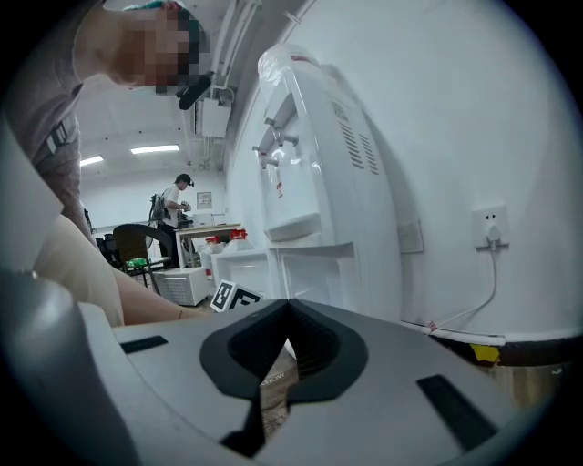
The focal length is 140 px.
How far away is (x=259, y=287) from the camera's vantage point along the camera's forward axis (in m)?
0.50

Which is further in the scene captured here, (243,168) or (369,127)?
(243,168)

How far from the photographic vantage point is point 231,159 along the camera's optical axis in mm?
2769

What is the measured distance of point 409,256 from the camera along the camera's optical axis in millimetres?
312

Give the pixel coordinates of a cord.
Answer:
(492, 228)

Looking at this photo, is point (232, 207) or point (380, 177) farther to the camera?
point (232, 207)

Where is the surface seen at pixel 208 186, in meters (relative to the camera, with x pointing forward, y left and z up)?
(3.942, 2.725, 1.420)

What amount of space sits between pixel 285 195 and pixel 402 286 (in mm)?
436

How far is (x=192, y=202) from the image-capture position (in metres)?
3.70

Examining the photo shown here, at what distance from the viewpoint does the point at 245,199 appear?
1897 millimetres

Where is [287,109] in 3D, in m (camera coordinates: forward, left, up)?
(0.280, 0.012, 0.303)

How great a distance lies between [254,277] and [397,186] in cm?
57.5

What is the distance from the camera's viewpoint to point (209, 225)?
2.00 metres

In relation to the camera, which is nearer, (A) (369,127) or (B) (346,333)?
(B) (346,333)

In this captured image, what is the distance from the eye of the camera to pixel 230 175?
3.12 meters

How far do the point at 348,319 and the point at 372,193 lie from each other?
29.0 cm

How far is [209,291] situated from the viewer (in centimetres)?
104.7

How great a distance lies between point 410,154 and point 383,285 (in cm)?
35.2
